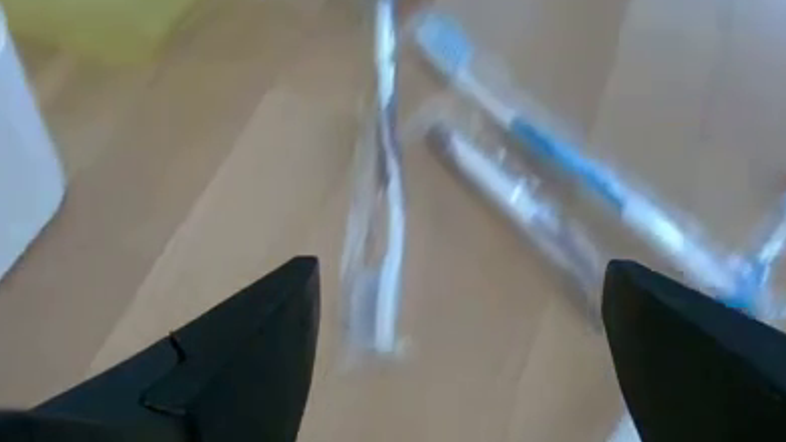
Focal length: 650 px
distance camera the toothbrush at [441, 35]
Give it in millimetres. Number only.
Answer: 312
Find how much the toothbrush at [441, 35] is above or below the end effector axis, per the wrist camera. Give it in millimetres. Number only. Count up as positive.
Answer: +11
